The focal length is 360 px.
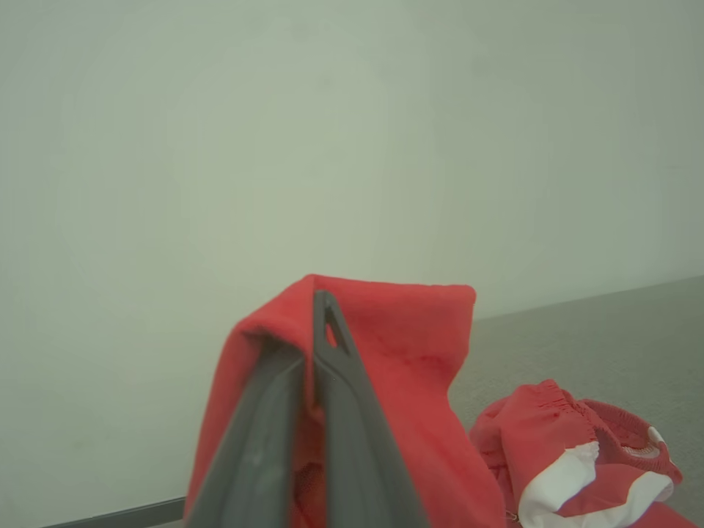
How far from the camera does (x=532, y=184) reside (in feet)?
2.251

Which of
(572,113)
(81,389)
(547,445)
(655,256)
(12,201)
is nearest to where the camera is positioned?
(547,445)

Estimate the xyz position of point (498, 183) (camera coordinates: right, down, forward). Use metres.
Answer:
(0.255, -0.139, 0.666)

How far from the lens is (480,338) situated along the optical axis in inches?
22.96

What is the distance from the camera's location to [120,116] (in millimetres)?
475

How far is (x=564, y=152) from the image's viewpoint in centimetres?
68.9

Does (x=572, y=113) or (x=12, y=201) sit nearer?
(x=12, y=201)

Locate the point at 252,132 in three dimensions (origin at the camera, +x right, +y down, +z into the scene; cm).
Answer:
(-14.4, -19.0, 53.1)

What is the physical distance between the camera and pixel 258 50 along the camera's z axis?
0.509 metres

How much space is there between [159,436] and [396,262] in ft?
1.725

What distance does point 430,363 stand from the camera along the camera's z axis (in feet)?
0.418

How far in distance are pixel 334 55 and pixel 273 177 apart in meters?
0.192

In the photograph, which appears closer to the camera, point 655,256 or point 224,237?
point 224,237

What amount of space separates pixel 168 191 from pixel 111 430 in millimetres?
426

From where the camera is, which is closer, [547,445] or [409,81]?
[547,445]

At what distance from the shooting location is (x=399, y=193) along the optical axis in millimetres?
617

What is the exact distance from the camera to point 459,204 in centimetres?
65.3

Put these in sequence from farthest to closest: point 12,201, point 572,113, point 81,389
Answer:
point 572,113 → point 81,389 → point 12,201

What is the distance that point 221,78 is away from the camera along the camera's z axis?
50.2 cm

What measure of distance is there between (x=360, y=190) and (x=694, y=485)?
20.04 inches

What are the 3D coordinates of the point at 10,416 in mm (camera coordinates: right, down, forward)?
(-558, 247, 518)

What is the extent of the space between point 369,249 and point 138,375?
1.456 feet

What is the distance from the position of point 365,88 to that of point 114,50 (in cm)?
34.2
